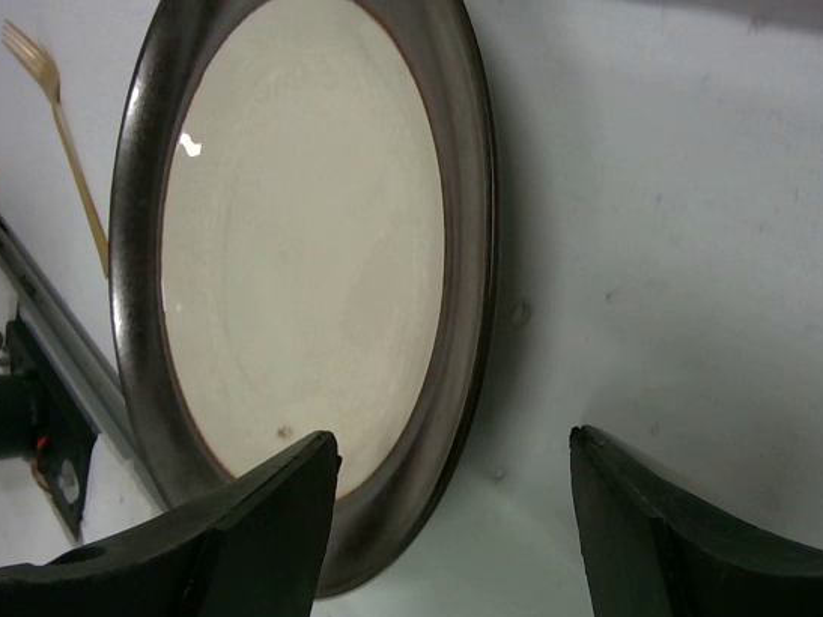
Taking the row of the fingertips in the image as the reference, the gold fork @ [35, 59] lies above it.
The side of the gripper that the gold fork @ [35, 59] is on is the left.
